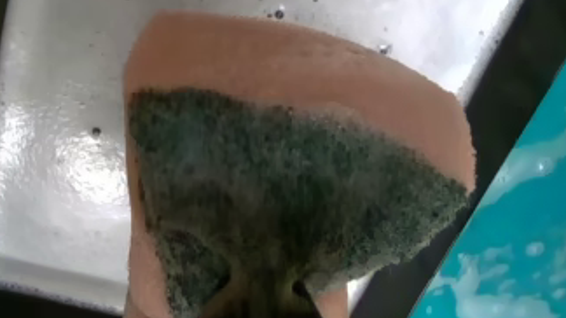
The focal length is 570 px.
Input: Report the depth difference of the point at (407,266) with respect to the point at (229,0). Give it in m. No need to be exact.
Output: 0.05 m
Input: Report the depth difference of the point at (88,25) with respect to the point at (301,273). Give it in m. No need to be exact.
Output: 0.11 m
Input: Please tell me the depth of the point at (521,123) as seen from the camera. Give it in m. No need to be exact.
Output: 0.20 m
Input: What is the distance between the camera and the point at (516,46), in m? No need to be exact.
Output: 0.21 m
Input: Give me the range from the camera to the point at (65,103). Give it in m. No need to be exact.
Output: 0.22 m
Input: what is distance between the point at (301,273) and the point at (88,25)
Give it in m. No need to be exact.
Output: 0.15 m
